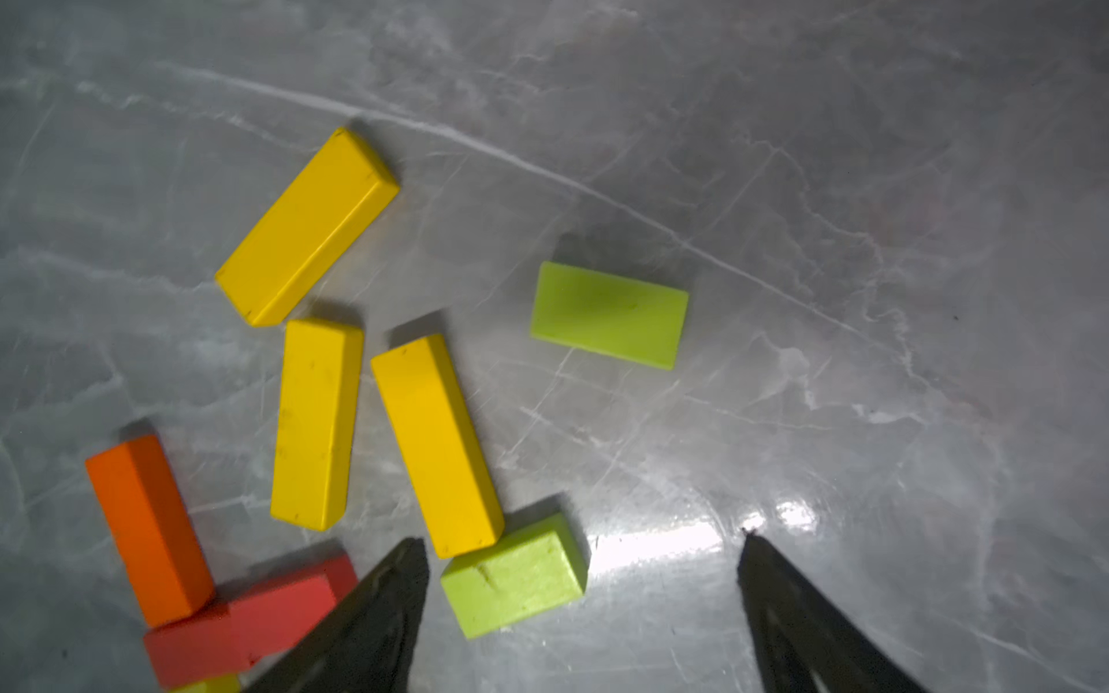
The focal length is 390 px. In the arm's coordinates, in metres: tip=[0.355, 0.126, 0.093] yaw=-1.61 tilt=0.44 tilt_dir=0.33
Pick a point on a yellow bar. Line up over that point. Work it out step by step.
Yellow bar: at (321, 369)
Spot straight below the gripper: (603, 447)
Offset right in the image ≈ -0.130 m
Offset up in the image ≈ 0.033 m
Image right, in the arm's axes = (cos(yaw), sin(yaw)) = (cos(-1.61), sin(-1.61)) = (-0.039, -0.999)
Image up, in the arm's axes = (-sin(yaw), cos(yaw)) = (0.999, -0.039)
Move = offset right · image right + offset up · image up = -0.130 · (-0.039, -0.999) + 0.033 · (0.999, -0.039) = (0.038, 0.129) m
Target = tip + move = (0.355, 0.126) + (0.038, 0.129) = (0.393, 0.255) m
Length of the move = √(0.038² + 0.129²) = 0.134 m
Lined up to begin with (within 0.02 m)? 0.134 ≥ 0.02, so no
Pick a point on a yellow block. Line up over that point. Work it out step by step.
Yellow block: at (344, 186)
Spot straight below the gripper: (603, 447)
Offset right in the image ≈ -0.113 m
Offset up in the image ≈ 0.109 m
Image right, in the arm's axes = (cos(yaw), sin(yaw)) = (cos(-1.61), sin(-1.61)) = (-0.039, -0.999)
Image up, in the arm's axes = (-sin(yaw), cos(yaw)) = (0.999, -0.039)
Move = offset right · image right + offset up · image up = -0.113 · (-0.039, -0.999) + 0.109 · (0.999, -0.039) = (0.113, 0.109) m
Target = tip + move = (0.355, 0.126) + (0.113, 0.109) = (0.468, 0.235) m
Length of the move = √(0.113² + 0.109²) = 0.157 m
Lined up to begin with (within 0.02 m)? 0.157 ≥ 0.02, so no
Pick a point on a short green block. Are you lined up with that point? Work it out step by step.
Short green block: at (517, 578)
Spot straight below the gripper: (603, 447)
Offset right in the image ≈ -0.037 m
Offset up in the image ≈ -0.053 m
Image right, in the arm's axes = (cos(yaw), sin(yaw)) = (cos(-1.61), sin(-1.61)) = (-0.039, -0.999)
Image up, in the arm's axes = (-sin(yaw), cos(yaw)) = (0.999, -0.039)
Move = offset right · image right + offset up · image up = -0.037 · (-0.039, -0.999) + (-0.053) · (0.999, -0.039) = (-0.052, 0.039) m
Target = tip + move = (0.355, 0.126) + (-0.052, 0.039) = (0.303, 0.165) m
Length of the move = √((-0.052)² + 0.039²) = 0.065 m
Lined up (within 0.02 m)? 0.065 ≥ 0.02, so no
